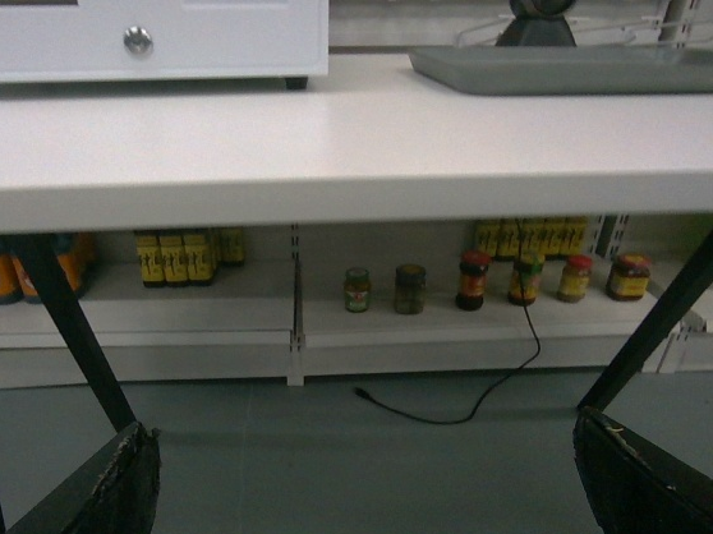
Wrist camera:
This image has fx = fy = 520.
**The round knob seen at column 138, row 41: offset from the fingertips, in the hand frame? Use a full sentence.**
Reaching the round knob seen at column 138, row 41 means the fingers travel 139 mm to the left, 51 mm up and 369 mm forward.

